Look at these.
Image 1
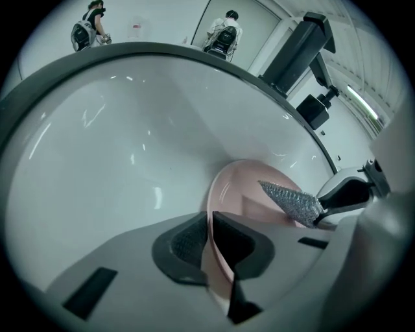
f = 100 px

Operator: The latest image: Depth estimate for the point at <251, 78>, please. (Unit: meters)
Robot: 0.090
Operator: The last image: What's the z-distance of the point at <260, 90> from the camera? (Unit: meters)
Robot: 0.103
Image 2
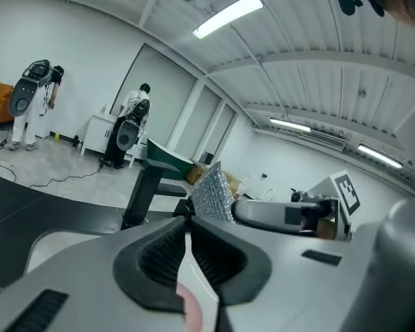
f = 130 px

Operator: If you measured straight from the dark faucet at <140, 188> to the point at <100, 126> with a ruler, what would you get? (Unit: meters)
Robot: 2.131
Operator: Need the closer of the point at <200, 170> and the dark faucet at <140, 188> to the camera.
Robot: dark faucet at <140, 188>
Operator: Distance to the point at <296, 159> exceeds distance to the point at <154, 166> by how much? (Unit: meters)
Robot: 3.547
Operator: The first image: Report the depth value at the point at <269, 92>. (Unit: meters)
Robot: 0.105
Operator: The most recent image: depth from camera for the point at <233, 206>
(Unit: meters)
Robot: 0.147
